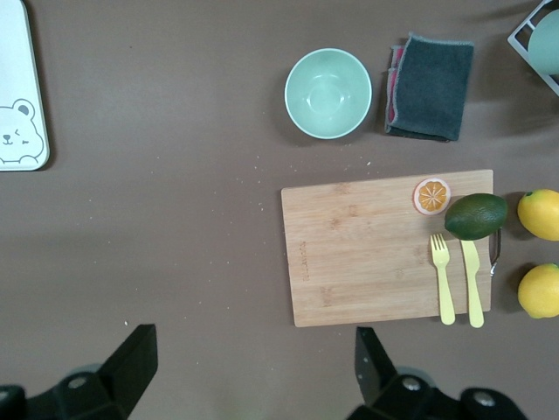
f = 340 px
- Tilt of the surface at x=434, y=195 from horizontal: 1 deg
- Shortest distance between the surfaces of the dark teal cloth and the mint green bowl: 3.2 cm
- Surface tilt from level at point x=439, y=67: 3 deg
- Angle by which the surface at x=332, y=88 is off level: 16 deg
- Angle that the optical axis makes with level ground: 79 deg
